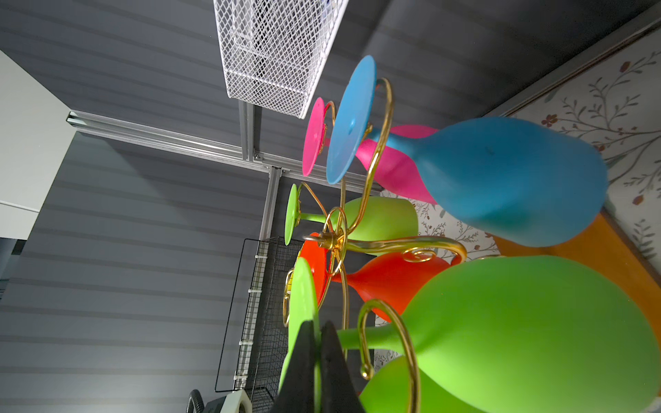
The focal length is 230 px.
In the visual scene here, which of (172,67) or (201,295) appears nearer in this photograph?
(172,67)

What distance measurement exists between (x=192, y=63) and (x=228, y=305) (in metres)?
0.555

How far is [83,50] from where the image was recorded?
421 millimetres

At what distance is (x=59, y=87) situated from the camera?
1.733 ft

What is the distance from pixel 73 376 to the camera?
20.89 inches

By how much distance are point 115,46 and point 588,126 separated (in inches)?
28.83

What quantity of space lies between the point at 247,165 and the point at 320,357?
0.718 meters

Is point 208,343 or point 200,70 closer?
point 200,70

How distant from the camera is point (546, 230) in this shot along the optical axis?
0.492ft

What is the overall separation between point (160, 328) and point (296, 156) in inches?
22.39

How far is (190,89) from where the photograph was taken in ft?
1.614

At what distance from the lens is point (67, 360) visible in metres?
0.534

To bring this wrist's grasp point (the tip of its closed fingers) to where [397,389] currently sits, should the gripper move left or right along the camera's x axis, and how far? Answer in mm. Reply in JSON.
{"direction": "right", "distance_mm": 62}

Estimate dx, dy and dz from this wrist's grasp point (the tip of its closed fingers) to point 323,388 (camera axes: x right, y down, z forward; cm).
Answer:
(0.0, -0.3, -3.1)

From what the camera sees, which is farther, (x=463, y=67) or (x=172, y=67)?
(x=172, y=67)

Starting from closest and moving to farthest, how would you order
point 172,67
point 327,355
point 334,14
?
point 327,355, point 334,14, point 172,67

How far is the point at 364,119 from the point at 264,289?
0.635m

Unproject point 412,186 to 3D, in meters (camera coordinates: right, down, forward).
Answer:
(0.099, -0.016, 0.248)

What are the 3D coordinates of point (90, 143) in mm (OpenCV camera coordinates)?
(-640, -155, 644)

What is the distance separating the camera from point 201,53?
0.400 metres

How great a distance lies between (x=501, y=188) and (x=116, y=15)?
53.4 cm

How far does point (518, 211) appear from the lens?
0.147 m

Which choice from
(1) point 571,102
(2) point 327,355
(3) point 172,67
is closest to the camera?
(2) point 327,355

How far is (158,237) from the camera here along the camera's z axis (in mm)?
639

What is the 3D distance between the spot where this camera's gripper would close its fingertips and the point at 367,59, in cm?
15.0

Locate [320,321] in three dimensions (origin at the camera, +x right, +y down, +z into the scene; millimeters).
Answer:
(0, 342, 715)

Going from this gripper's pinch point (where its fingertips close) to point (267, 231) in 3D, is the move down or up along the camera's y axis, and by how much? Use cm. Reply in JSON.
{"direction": "down", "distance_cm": 3.2}
